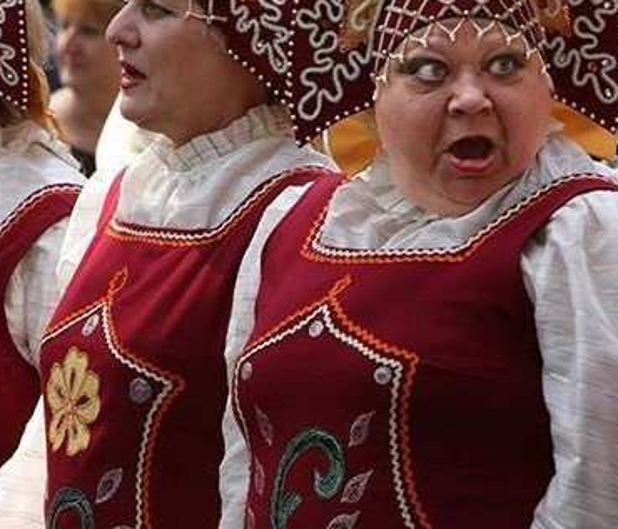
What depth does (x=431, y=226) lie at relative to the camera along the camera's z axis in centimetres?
865

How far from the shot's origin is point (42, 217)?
10.7 metres

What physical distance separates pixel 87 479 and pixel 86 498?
3 centimetres

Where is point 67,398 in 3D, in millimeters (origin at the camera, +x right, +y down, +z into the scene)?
(-383, 212, 9799)

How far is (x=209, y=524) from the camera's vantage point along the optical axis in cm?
960

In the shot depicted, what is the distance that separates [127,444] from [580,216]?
146cm

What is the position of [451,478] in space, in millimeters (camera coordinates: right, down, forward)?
(195, 292, 8431)

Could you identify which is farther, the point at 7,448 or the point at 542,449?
the point at 7,448

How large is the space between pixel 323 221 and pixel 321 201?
144 mm

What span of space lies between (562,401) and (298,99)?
1.10 m

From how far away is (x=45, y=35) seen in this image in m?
11.1

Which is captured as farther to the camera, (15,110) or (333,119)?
(15,110)

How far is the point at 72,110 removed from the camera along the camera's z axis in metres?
14.5

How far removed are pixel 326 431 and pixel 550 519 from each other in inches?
17.2

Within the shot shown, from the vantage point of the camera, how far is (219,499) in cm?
958

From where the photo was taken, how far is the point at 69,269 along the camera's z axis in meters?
10.3

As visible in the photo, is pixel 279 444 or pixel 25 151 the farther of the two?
pixel 25 151

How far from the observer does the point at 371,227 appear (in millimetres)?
8812

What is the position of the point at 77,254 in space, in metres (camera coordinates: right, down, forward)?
(-0.39, -0.02, 10.32)

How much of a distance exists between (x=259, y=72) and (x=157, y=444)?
0.74 meters

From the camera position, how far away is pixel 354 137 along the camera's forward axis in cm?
947
